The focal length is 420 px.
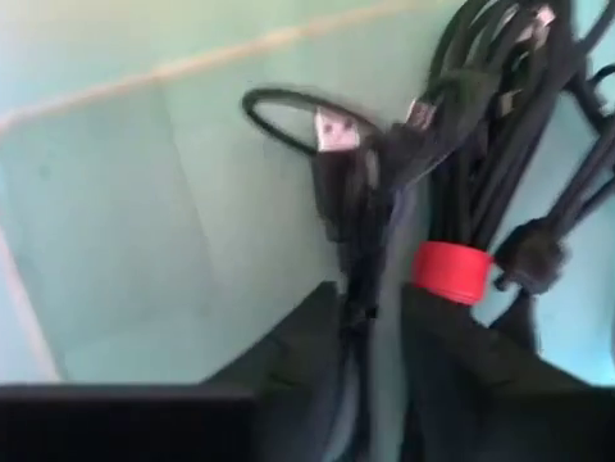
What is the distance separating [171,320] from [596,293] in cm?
14.0

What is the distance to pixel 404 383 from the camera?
0.401ft

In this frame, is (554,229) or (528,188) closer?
(554,229)

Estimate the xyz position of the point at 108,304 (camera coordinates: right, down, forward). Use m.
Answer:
(-0.056, 0.021, 0.121)

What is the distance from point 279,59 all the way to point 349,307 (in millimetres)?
77

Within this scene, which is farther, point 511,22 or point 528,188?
point 528,188

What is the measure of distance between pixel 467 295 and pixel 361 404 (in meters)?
0.04

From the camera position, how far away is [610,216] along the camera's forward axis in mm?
138

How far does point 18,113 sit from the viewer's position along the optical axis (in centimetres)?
12.2

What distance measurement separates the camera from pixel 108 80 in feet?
0.40

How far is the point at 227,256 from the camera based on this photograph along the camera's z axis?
12.5cm

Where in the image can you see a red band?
(450, 268)

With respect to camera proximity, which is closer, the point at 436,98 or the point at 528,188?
the point at 436,98

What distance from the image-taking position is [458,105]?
0.10 metres

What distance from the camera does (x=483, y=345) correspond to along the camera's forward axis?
6.8cm

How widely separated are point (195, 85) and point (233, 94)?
0.01m

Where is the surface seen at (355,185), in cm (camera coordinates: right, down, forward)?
(1.3, -1.2, 11.1)

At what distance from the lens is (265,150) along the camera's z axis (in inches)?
5.00
